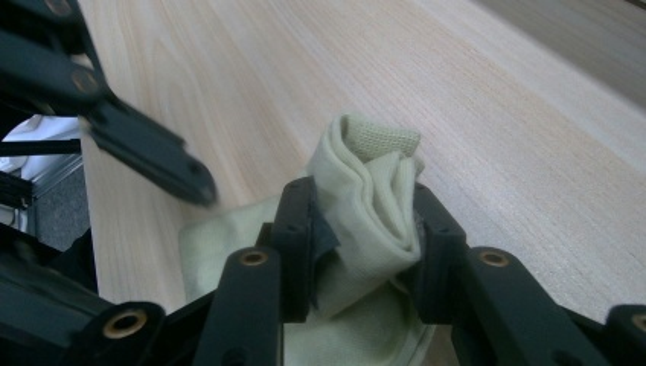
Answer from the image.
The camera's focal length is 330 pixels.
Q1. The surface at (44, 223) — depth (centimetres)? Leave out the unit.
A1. 103.6

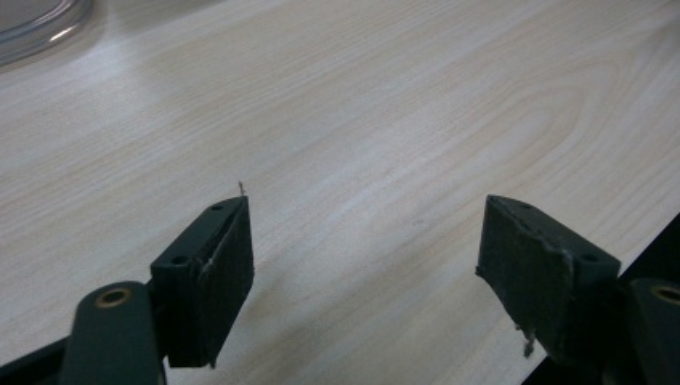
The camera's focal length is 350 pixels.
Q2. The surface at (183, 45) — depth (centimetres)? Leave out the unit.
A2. 16.2

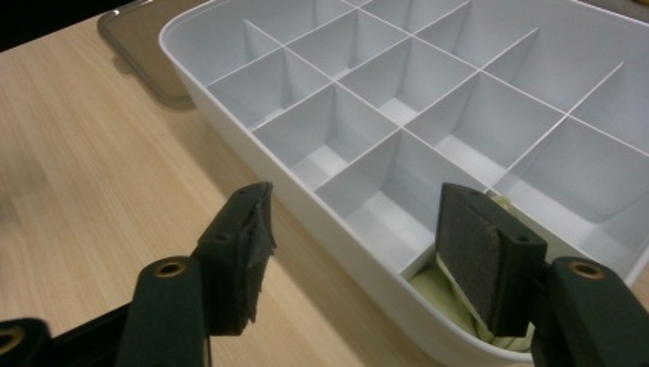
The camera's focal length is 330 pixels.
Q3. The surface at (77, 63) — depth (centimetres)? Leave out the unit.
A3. 36.3

